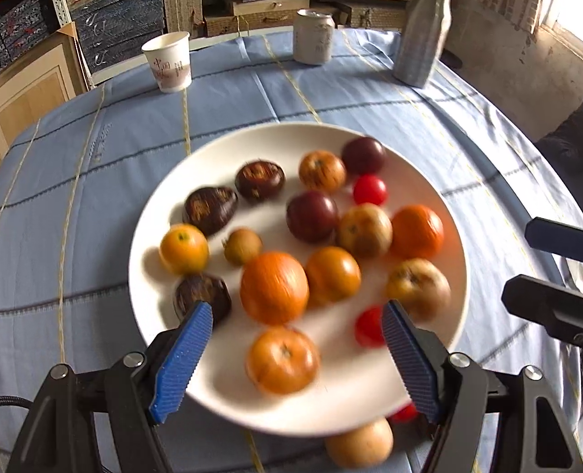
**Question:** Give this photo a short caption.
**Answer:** Robot gripper over a bowl of assorted fruit

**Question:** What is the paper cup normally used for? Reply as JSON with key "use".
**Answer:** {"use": "holding drinks"}

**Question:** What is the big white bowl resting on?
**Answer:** The bowl is on a table covered with a blue-grey striped cloth.

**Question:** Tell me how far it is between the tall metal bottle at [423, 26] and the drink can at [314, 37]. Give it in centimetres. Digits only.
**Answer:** 16.9

